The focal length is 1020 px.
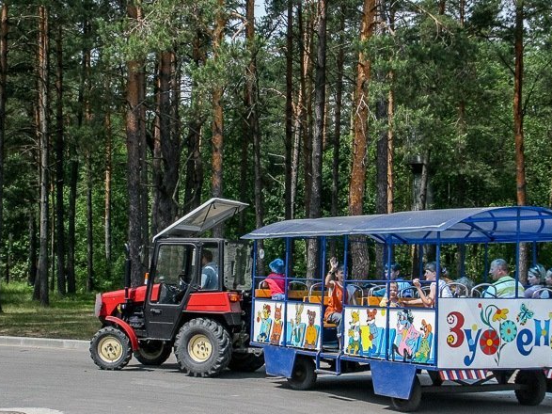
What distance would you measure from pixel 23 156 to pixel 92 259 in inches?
443

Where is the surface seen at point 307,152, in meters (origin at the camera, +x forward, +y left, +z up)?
(41.77, -1.27, 2.22)

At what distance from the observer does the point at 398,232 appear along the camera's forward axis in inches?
514

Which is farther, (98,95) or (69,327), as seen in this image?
(98,95)

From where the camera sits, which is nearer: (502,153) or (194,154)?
(194,154)

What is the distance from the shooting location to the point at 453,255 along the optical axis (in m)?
45.7

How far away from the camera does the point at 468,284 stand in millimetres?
12975

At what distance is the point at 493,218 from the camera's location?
12880mm

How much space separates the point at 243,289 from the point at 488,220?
5.12 meters

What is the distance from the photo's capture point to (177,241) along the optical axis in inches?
657

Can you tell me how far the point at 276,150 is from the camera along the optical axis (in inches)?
2493

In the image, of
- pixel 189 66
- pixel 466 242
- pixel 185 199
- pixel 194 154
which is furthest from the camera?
pixel 185 199

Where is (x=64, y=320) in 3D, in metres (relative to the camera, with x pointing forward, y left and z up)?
(28.68, 5.94, -3.18)

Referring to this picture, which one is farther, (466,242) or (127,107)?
(127,107)

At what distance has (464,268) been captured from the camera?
1593 centimetres

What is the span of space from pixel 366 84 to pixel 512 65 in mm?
16619

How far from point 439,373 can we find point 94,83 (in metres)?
26.4

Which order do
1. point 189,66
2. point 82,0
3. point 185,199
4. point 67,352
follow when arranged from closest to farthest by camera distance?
point 67,352, point 189,66, point 82,0, point 185,199

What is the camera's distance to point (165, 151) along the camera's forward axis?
30.6 meters

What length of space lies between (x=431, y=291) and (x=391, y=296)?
2.37 feet

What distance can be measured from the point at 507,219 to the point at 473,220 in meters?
0.48

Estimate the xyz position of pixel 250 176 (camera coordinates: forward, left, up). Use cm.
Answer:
(6151, 153, 184)

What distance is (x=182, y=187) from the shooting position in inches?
2331
